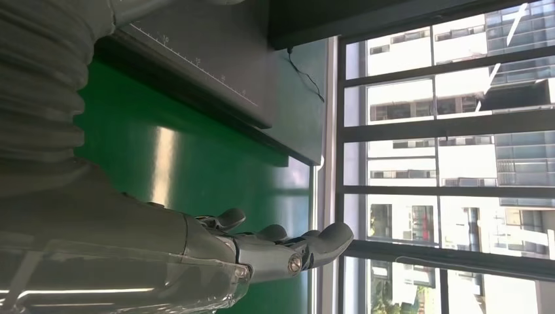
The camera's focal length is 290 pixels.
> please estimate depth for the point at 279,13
28.0 cm
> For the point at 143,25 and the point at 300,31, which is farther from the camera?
the point at 300,31
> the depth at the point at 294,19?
27.3 cm
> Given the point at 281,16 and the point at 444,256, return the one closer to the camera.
the point at 281,16
